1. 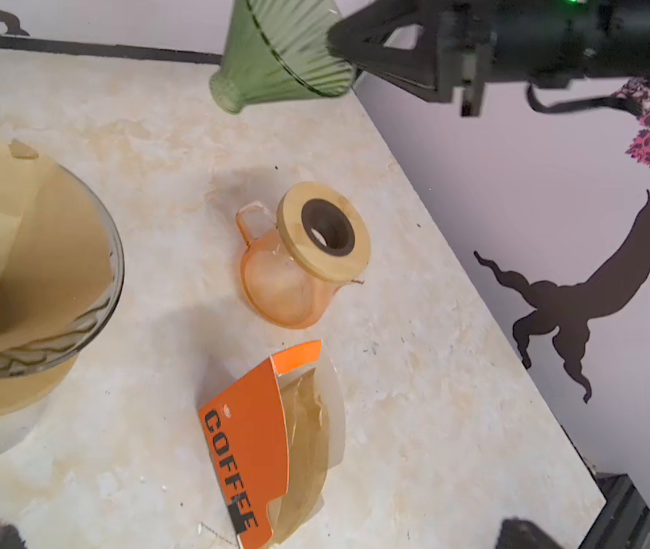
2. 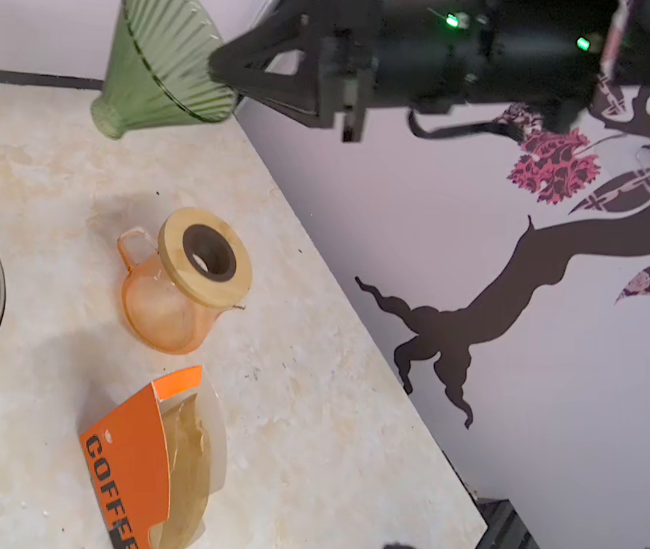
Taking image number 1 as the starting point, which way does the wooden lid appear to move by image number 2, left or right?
Left.

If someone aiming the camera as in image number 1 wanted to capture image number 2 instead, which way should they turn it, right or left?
Right.

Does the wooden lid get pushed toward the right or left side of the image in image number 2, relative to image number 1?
Left.

